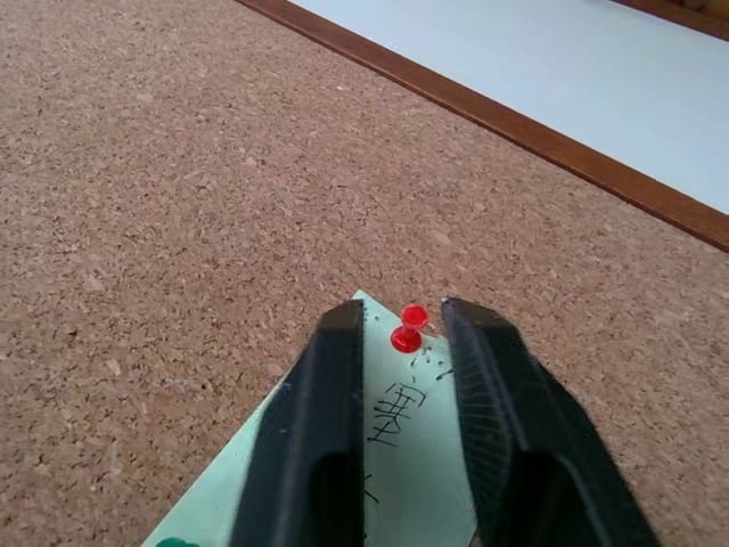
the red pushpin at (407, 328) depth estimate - 11.0 cm
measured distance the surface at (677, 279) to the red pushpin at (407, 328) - 9.1 cm
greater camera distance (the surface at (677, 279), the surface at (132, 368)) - the surface at (677, 279)
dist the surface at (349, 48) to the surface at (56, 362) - 17.0 cm
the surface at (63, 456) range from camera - 8.8 cm
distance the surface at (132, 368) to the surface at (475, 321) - 7.6 cm
